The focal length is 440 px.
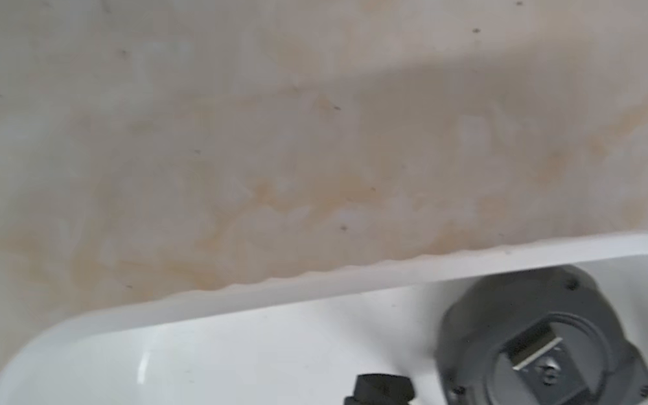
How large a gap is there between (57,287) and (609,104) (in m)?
0.231

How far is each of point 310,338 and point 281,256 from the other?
35mm

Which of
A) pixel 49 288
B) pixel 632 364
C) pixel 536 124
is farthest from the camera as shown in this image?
pixel 49 288

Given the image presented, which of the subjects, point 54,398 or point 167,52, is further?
point 167,52

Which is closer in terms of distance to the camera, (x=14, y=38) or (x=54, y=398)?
(x=54, y=398)

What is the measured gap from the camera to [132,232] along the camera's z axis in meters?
0.186

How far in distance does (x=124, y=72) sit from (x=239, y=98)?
0.042 m

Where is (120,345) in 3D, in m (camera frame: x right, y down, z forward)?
(-0.082, 0.056, 0.182)

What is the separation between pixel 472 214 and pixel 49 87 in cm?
16.5

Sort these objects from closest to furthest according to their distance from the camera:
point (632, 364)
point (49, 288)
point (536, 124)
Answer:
point (632, 364)
point (536, 124)
point (49, 288)

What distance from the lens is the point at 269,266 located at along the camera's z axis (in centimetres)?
18.2

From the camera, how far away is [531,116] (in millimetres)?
168

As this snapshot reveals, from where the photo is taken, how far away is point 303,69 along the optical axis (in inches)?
6.87

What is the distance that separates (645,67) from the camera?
6.40 inches

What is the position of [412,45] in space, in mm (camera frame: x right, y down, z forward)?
(34, -51, 170)

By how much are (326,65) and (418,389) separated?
129 mm

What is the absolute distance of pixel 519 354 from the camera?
0.134 m

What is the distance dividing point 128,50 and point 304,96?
0.064 m

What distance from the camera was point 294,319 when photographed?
18.2 centimetres

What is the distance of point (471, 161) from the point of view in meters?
0.171

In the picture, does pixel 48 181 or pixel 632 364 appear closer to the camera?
pixel 632 364

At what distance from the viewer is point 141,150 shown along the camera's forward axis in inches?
7.18

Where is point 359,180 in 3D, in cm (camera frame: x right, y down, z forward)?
(1.5, -0.6, 17.6)
